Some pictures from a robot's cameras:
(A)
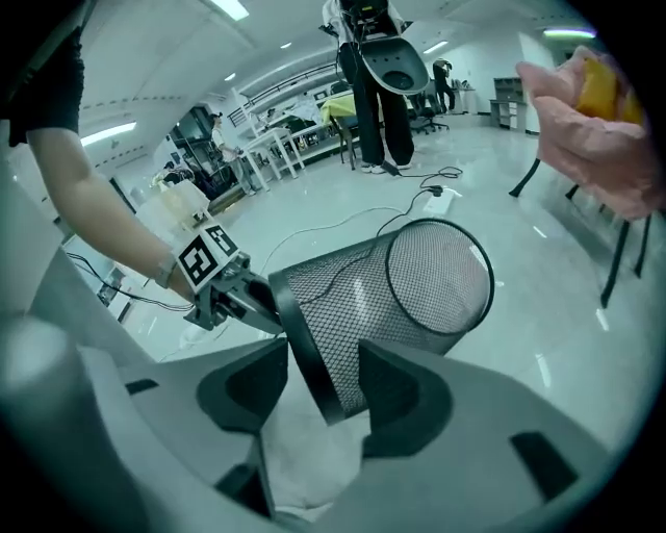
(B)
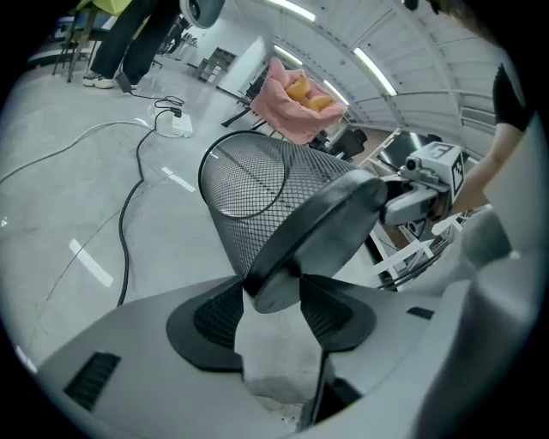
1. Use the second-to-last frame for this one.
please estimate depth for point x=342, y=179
approx. 126 centimeters
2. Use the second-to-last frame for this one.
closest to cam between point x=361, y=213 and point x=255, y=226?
point x=361, y=213
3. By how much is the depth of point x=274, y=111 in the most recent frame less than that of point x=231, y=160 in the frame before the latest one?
151 centimeters
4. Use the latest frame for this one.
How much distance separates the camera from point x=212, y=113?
approx. 86 centimeters
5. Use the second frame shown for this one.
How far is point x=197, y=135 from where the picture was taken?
approx. 50 centimeters
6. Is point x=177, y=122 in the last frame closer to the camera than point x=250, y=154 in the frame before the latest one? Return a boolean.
true
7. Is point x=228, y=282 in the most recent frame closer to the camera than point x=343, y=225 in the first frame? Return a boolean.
true
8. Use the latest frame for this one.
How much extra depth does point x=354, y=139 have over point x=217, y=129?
approx. 111 centimeters
